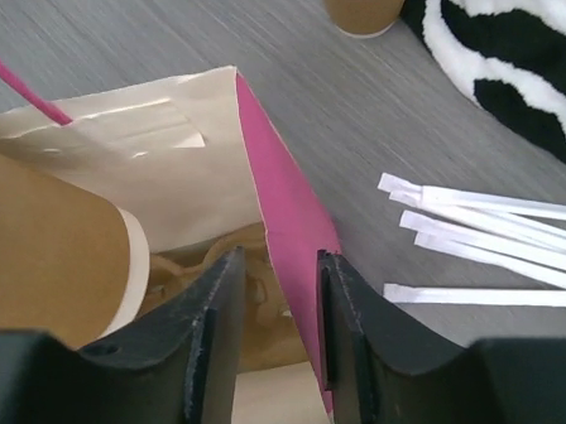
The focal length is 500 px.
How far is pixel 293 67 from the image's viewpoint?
17.03 inches

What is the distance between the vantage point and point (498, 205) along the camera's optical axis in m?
0.384

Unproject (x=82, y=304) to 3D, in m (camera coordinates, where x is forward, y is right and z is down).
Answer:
(0.173, -0.070, 0.032)

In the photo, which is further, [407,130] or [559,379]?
[407,130]

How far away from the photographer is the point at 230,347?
0.363ft

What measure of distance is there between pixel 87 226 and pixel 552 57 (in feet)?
1.078

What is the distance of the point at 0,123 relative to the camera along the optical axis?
176 millimetres

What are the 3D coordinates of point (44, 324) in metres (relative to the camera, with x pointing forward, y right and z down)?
(0.163, -0.078, 0.037)

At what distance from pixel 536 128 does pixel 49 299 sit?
0.354m

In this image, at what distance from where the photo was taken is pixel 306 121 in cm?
42.5

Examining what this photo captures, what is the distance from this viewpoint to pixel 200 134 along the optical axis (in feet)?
0.688

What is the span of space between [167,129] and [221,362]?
12.5cm

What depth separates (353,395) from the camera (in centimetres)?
7.3

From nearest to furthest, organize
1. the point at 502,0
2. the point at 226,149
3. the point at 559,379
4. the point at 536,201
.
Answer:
the point at 559,379
the point at 226,149
the point at 502,0
the point at 536,201

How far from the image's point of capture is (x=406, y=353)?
0.074 metres

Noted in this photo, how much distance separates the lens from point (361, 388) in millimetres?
64

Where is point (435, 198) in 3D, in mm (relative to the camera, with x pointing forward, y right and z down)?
(393, 122, -11)

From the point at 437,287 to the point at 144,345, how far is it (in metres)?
0.346

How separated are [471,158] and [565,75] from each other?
0.090 metres

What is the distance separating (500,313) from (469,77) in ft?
0.614

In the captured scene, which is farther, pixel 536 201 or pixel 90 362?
pixel 536 201

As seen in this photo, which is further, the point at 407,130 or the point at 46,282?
the point at 407,130

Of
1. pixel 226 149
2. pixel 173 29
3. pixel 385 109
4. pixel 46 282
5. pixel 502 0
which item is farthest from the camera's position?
pixel 173 29
